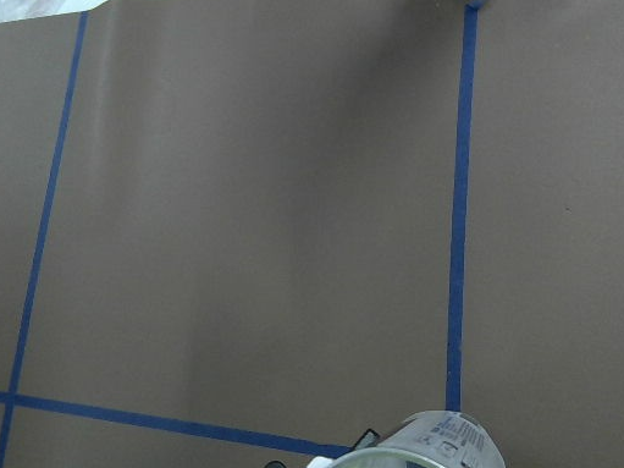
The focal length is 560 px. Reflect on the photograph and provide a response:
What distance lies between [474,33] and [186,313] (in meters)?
0.33

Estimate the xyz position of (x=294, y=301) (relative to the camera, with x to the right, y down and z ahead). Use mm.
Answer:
(-14, 54, 448)

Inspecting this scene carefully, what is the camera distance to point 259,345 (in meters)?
0.45

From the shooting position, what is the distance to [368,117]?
46.3cm

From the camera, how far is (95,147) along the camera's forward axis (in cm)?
55.4

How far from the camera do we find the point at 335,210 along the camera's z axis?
1.490 ft

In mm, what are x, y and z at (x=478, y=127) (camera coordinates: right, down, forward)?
(126, -81, 430)

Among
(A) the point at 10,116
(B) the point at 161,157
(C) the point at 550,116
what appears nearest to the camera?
(C) the point at 550,116

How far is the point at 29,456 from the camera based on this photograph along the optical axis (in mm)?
499

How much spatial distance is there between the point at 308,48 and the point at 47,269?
321 mm

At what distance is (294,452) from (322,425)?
0.099 feet

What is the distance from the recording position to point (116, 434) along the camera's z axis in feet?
1.56

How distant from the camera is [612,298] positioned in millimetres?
372

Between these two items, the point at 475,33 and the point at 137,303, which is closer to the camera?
the point at 475,33

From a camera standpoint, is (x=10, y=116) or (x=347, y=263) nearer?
(x=347, y=263)

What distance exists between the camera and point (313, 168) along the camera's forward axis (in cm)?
47.0

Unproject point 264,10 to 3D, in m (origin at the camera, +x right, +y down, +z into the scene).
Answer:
(-0.043, -0.204, 0.522)

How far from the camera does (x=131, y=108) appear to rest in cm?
55.0

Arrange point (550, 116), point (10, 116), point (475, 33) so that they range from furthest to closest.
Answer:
point (10, 116), point (475, 33), point (550, 116)

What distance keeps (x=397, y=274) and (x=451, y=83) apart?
0.513 feet

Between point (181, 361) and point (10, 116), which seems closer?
point (181, 361)

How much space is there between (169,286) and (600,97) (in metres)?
0.37

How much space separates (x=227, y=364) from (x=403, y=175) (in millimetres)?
207
